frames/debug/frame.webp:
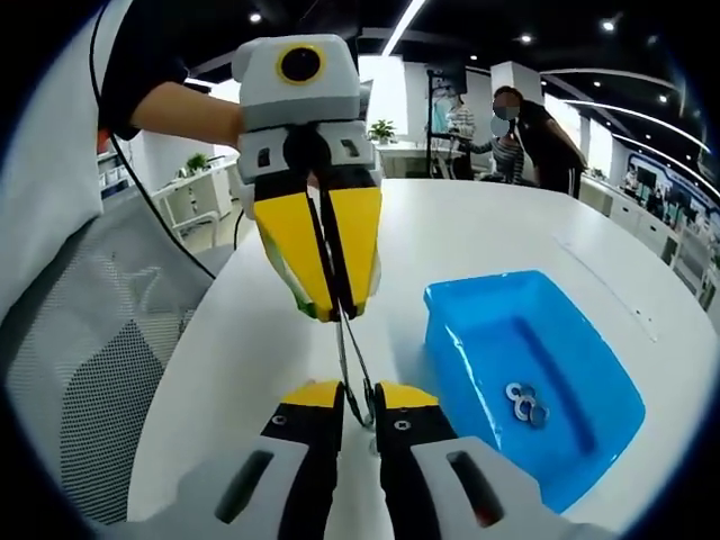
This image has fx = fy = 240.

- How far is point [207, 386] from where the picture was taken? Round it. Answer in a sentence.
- Point [207, 386] lies at roughly 15 cm from the camera.
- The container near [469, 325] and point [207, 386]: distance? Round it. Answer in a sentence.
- The distance separating the container near [469, 325] and point [207, 386] is roughly 22 cm.
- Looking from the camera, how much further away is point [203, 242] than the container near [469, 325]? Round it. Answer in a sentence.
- Point [203, 242] is more remote from the camera than the container near [469, 325] by 212 cm.
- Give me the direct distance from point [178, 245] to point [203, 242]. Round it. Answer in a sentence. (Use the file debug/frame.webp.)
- In the real scene, point [178, 245] and point [203, 242] are separated by 265 cm, point to point.
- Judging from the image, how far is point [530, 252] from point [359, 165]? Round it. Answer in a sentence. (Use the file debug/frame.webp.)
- From point [530, 252] to point [359, 165] it is 33 cm.
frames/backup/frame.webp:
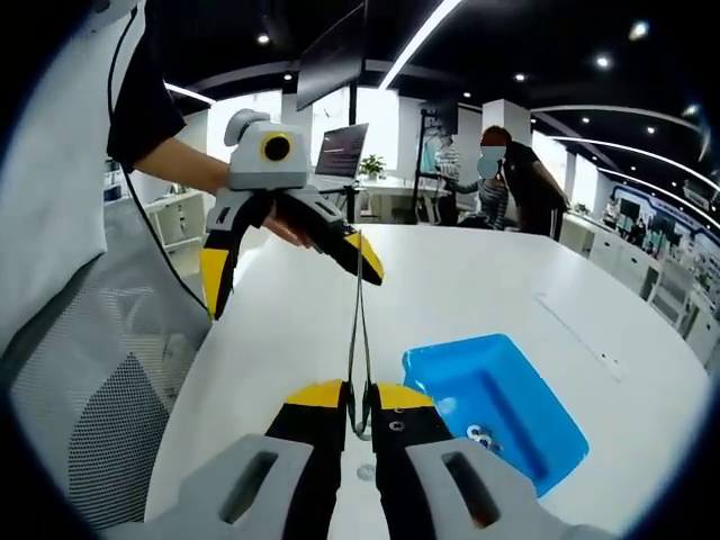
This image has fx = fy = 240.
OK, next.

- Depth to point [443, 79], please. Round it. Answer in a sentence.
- Point [443, 79] appears at a camera distance of 287 cm.
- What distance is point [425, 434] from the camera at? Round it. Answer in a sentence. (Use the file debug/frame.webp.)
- The distance from the camera to point [425, 434] is 6 cm.
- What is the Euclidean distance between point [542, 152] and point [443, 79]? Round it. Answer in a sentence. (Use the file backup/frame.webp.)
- Point [443, 79] lies at a distance from point [542, 152] of about 272 cm.
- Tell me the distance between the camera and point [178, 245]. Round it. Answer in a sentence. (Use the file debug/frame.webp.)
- Judging by eye, point [178, 245] is 24 cm from the camera.
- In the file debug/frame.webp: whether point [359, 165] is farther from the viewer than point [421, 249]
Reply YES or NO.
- NO
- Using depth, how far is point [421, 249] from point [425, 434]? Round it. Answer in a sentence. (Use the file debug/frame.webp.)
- Going straight from point [421, 249] to point [425, 434] covers 28 cm.
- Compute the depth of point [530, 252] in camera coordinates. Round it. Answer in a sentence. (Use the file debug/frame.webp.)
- The depth of point [530, 252] is 30 cm.
